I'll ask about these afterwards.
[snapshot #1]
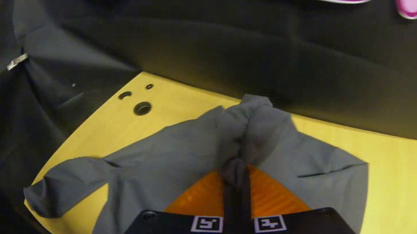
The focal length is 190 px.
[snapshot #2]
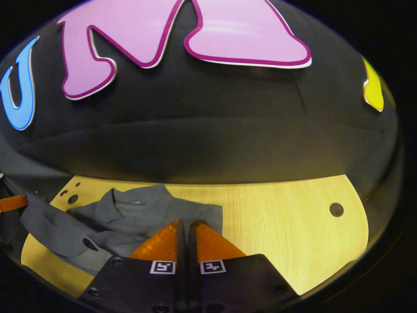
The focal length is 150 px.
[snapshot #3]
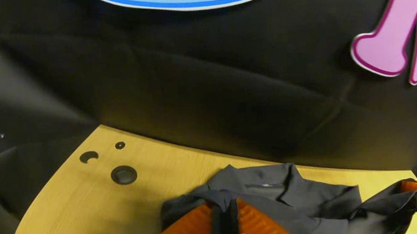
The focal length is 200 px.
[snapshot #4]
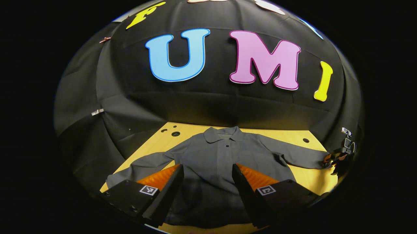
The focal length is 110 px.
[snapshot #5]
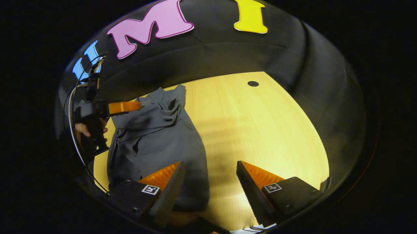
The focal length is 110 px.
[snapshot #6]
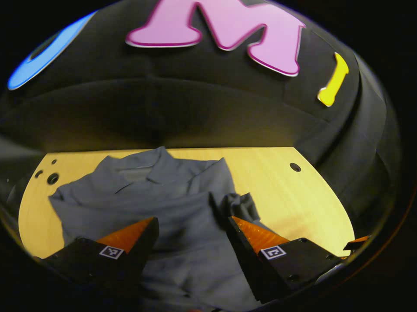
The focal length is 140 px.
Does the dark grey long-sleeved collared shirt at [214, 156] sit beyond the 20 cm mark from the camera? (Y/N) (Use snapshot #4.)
Y
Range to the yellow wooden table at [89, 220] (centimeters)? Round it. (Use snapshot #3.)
About 25 cm.
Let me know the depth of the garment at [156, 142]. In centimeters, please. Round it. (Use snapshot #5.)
Approximately 31 cm.
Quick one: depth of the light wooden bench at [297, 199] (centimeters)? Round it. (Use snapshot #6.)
Somewhere near 34 cm.
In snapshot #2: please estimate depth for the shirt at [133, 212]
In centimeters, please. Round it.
About 31 cm.
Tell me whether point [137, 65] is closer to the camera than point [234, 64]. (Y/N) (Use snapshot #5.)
Y
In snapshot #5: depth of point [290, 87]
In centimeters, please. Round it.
That's 50 cm.
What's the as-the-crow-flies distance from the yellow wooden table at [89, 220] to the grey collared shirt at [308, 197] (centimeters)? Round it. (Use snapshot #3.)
Approximately 42 cm.
